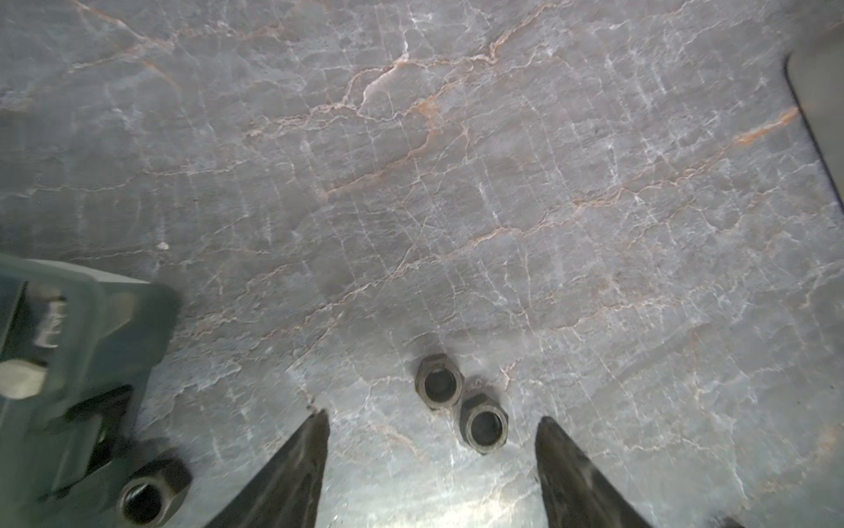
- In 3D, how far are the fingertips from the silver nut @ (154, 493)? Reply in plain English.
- From the fingertips, the distance to the silver nut @ (154, 493) comes to 125 mm.
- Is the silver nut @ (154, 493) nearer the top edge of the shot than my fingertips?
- No.
